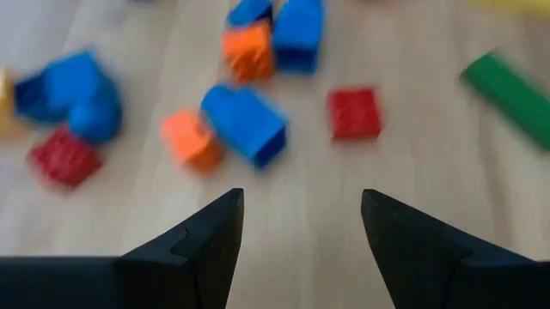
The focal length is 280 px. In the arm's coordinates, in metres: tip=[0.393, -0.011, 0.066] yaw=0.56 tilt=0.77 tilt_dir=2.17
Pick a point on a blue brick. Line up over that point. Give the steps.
Blue brick: at (247, 123)
Spot straight below the gripper: (298, 233)
Gap right in the picture ≈ -0.031 m
Gap up in the picture ≈ 0.060 m
Picture right, in the arm's axes = (cos(yaw), sin(yaw)) = (cos(0.56), sin(0.56)) = (0.847, 0.531)
Picture up, in the arm's axes = (-sin(yaw), cos(yaw)) = (-0.531, 0.847)
Move = gap right × picture right + gap up × picture up = -0.031 × (0.847, 0.531) + 0.060 × (-0.531, 0.847) = (-0.058, 0.034) m
New position = tip + move = (0.393, -0.011) + (-0.058, 0.034) = (0.335, 0.023) m
Distance to move = √((-0.058)² + 0.034²) = 0.067 m
Lined up already (within 0.02 m)? 0.067 ≥ 0.02, so no
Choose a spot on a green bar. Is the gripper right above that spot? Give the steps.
Green bar: at (514, 95)
Spot straight below the gripper: (298, 233)
Gap right in the picture ≈ 0.144 m
Gap up in the picture ≈ 0.083 m
Picture right, in the arm's axes = (cos(yaw), sin(yaw)) = (cos(0.56), sin(0.56)) = (0.847, 0.531)
Picture up, in the arm's axes = (-sin(yaw), cos(yaw)) = (-0.531, 0.847)
Move = gap right × picture right + gap up × picture up = 0.144 × (0.847, 0.531) + 0.083 × (-0.531, 0.847) = (0.078, 0.147) m
New position = tip + move = (0.393, -0.011) + (0.078, 0.147) = (0.471, 0.136) m
Distance to move = √(0.078² + 0.147²) = 0.166 m
Lined up (within 0.02 m)? 0.166 ≥ 0.02, so no
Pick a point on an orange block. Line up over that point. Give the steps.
Orange block: at (247, 41)
Spot straight below the gripper: (298, 233)
Gap right in the picture ≈ -0.032 m
Gap up in the picture ≈ 0.122 m
Picture right, in the arm's axes = (cos(yaw), sin(yaw)) = (cos(0.56), sin(0.56)) = (0.847, 0.531)
Picture up, in the arm's axes = (-sin(yaw), cos(yaw)) = (-0.531, 0.847)
Move = gap right × picture right + gap up × picture up = -0.032 × (0.847, 0.531) + 0.122 × (-0.531, 0.847) = (-0.092, 0.086) m
New position = tip + move = (0.393, -0.011) + (-0.092, 0.086) = (0.301, 0.075) m
Distance to move = √((-0.092)² + 0.086²) = 0.126 m
Lined up already (within 0.02 m)? 0.126 ≥ 0.02, so no
